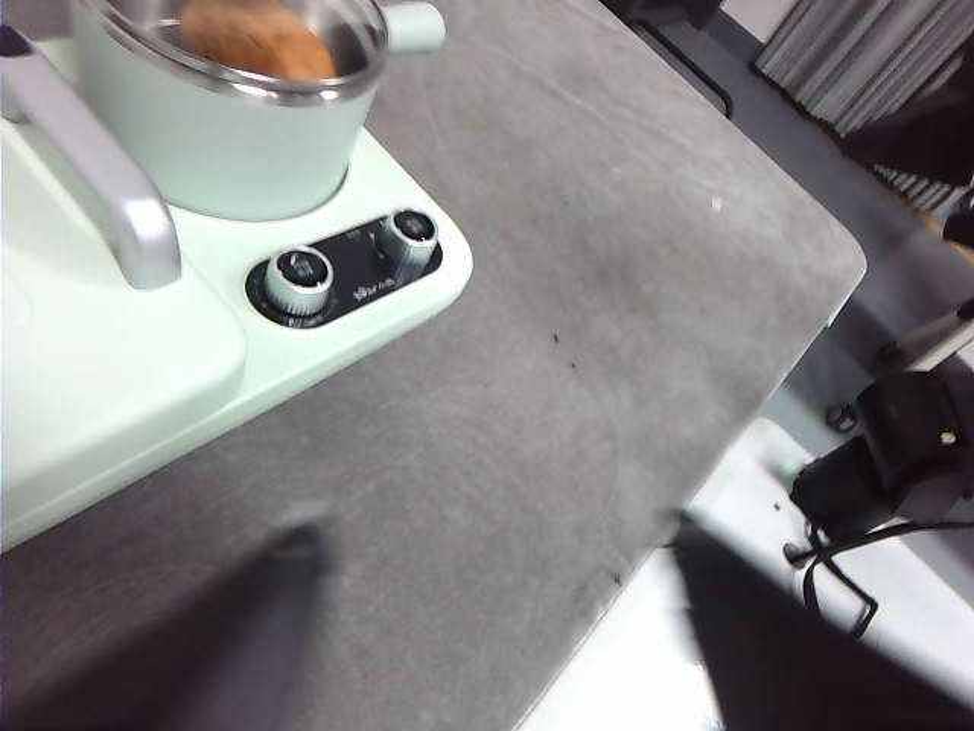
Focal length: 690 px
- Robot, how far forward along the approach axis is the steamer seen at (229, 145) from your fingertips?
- Approx. 25.7 cm.
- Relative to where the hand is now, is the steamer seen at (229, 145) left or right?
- Left.
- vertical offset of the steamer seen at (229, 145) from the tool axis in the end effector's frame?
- 5.3 cm up.
